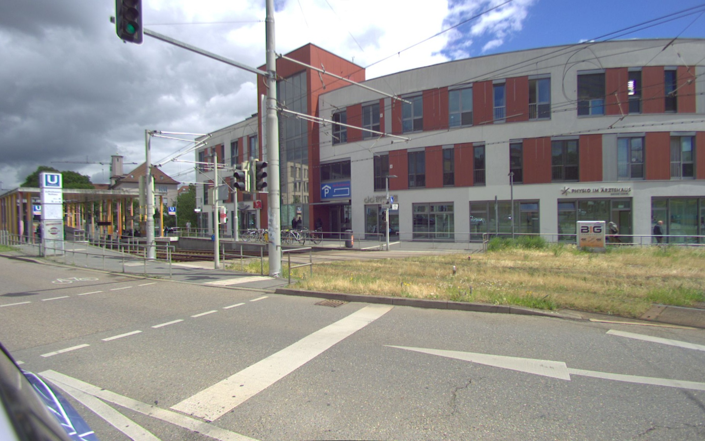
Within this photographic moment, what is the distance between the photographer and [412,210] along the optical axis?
1057 inches

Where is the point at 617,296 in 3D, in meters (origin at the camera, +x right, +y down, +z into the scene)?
(5.37, 1.49, 7.29)

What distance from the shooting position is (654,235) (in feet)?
64.8

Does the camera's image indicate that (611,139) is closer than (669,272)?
No

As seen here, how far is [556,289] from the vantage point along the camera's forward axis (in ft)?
26.6

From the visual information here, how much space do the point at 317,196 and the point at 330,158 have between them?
3316 mm

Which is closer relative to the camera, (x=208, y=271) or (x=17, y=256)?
(x=208, y=271)

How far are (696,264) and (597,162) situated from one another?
13.4m

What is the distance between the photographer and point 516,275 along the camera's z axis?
9549 millimetres

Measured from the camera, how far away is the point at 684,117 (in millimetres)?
22426

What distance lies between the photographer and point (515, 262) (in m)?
13.5

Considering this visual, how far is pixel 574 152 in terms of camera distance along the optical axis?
76.1 ft

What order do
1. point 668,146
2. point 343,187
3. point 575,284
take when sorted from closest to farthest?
1. point 575,284
2. point 668,146
3. point 343,187

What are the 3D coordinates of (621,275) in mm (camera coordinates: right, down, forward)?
(7260, 1442, 9708)

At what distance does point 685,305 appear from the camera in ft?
21.0

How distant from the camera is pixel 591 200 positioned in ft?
75.9

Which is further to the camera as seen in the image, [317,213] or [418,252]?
[317,213]

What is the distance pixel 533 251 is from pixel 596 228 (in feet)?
10.4

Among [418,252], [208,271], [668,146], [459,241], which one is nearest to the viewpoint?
[208,271]

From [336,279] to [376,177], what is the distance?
20.1m

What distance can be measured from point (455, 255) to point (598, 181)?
45.1 ft

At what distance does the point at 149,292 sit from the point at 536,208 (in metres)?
23.0

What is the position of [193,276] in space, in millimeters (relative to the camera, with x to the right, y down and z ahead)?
(-4654, 1685, 11116)
